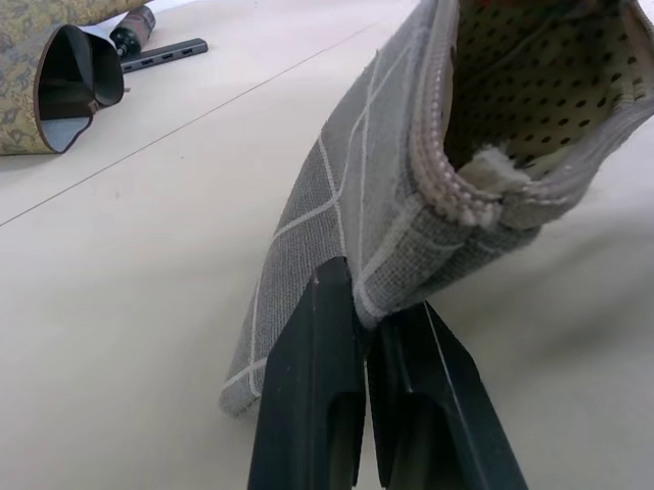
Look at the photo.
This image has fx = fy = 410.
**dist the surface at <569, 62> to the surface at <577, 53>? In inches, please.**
0.1 in

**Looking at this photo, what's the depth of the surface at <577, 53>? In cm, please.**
9.9 cm

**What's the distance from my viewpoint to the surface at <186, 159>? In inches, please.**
10.1 in

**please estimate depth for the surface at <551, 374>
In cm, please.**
13.1 cm

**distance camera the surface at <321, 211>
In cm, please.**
11.5 cm

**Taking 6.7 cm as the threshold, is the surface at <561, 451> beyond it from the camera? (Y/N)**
Y

